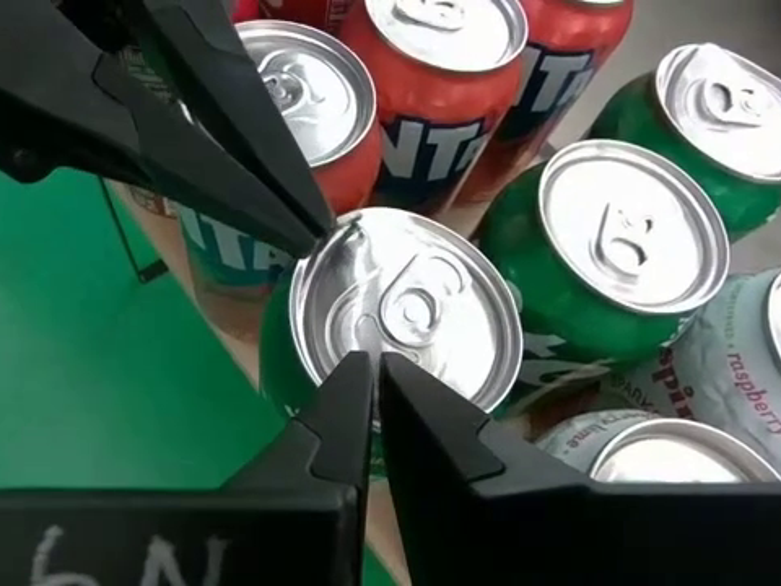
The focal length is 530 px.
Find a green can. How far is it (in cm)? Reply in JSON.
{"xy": [706, 111], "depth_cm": 15.9}
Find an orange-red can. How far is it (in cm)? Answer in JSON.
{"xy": [440, 48], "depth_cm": 15.8}
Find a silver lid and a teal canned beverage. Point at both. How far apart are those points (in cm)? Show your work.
Silver lid: pixel (627, 212), depth ≈ 13.9 cm
Teal canned beverage: pixel (396, 290), depth ≈ 11.7 cm
Gap across the image ≈ 6.7 cm
Depth gap = 13.9 − 11.7 = 2.2 cm
Total distance = √(gap across the image² + depth gap²) = √(6.7² + 2.2²) = 7.1 cm
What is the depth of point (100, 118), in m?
0.095
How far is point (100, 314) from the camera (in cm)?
38.4
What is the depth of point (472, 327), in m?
0.119
